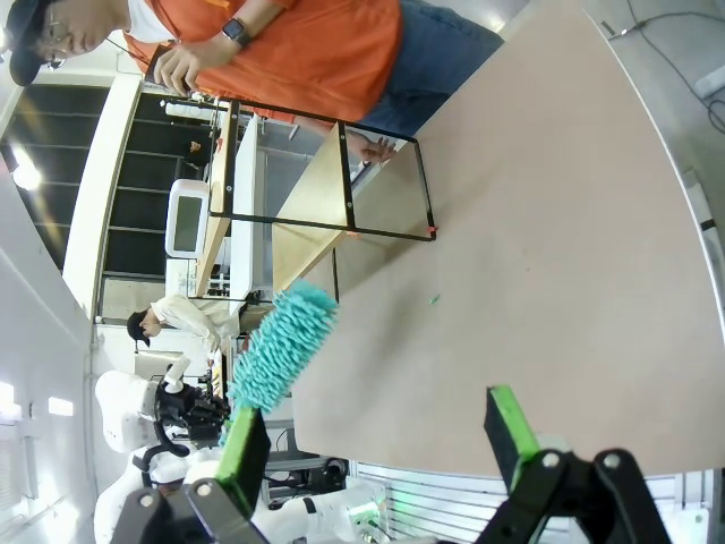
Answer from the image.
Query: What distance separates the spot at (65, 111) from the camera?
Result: 5.22 meters
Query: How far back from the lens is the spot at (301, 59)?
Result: 0.70 meters
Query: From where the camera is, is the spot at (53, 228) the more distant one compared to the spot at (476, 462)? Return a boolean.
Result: True
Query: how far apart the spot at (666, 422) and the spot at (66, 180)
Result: 7.20 meters
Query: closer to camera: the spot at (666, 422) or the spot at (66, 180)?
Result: The spot at (666, 422)
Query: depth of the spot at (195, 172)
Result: 6.50 meters
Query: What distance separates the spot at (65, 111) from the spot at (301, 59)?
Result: 7.20 meters
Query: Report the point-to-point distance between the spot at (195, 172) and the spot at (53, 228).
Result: 2.65 meters
